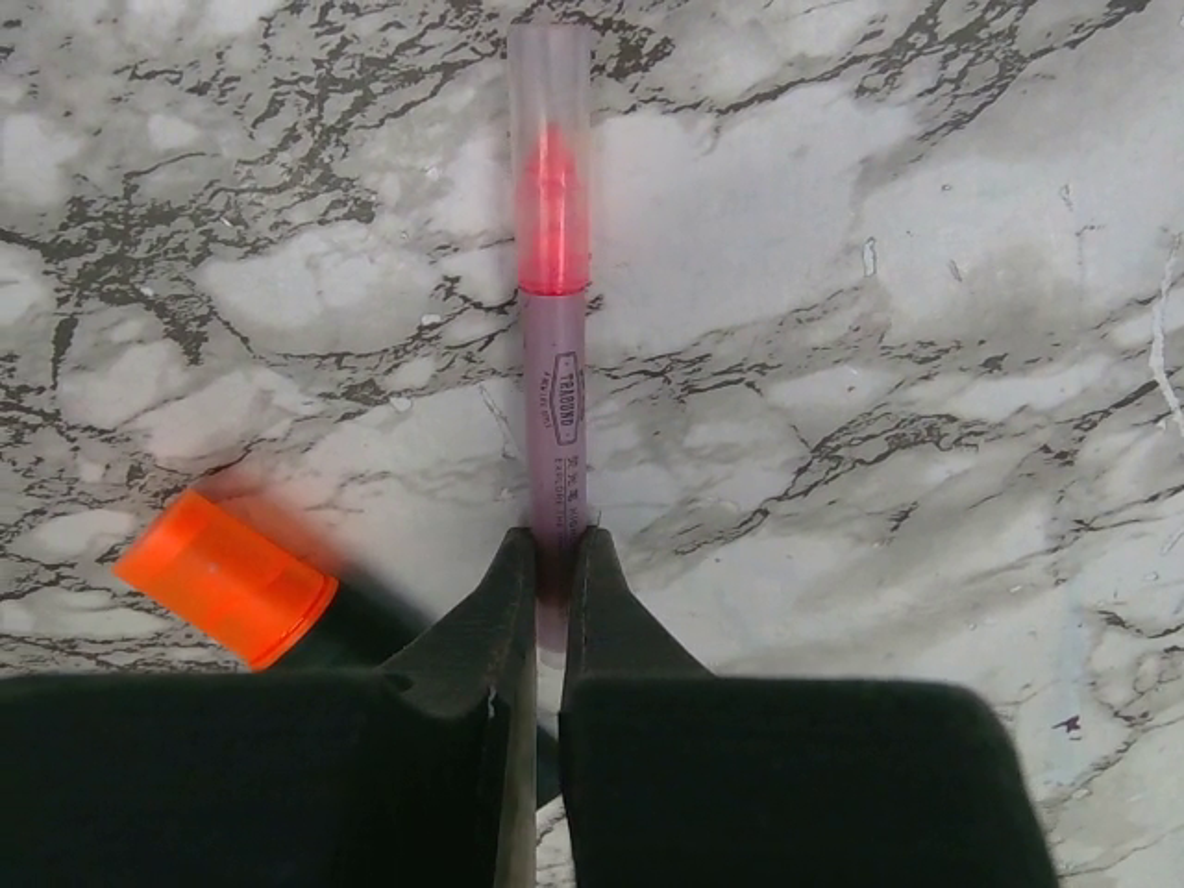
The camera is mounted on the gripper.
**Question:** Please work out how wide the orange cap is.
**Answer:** Approximately 2.2 cm.

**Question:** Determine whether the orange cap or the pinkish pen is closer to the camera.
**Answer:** The pinkish pen.

